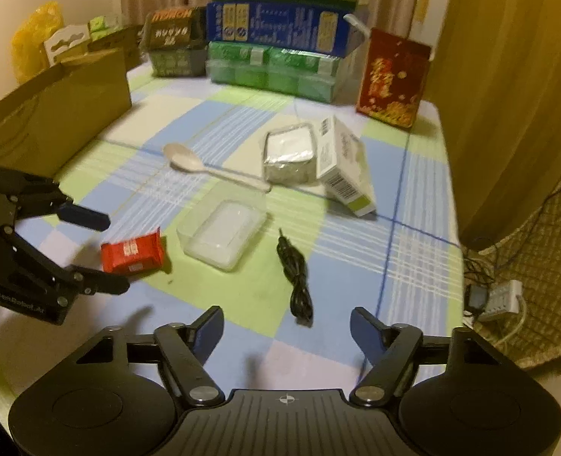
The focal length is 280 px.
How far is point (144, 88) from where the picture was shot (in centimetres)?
54.0

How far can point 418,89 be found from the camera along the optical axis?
0.376 m

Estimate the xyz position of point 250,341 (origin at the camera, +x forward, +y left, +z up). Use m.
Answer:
(0.208, 0.024, -0.088)

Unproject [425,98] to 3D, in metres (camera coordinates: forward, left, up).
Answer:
(0.577, -0.352, 0.324)

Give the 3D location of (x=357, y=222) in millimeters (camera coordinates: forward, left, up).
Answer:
(300, -83, 6)

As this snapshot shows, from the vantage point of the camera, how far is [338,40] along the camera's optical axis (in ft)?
1.294

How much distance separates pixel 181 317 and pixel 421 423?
210 mm

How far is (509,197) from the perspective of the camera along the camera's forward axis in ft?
2.084

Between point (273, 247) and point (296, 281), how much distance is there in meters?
0.051

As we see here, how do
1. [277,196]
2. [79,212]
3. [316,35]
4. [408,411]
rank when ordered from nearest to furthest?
[408,411]
[79,212]
[277,196]
[316,35]

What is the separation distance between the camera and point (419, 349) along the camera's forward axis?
3.10 inches

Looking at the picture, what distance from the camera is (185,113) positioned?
17.71 inches

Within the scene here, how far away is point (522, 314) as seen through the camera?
0.395 metres

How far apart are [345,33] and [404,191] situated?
0.286 metres

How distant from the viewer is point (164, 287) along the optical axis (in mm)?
234

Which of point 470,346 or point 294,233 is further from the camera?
point 294,233

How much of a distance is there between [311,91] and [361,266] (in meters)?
0.362

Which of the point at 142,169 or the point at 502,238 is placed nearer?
the point at 142,169

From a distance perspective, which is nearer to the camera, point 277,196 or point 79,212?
point 79,212

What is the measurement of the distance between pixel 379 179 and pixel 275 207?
0.487 ft

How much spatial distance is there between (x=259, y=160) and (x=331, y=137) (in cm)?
10.7

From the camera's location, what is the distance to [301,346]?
0.681 ft

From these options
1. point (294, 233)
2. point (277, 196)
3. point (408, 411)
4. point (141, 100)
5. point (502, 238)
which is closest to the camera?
point (408, 411)
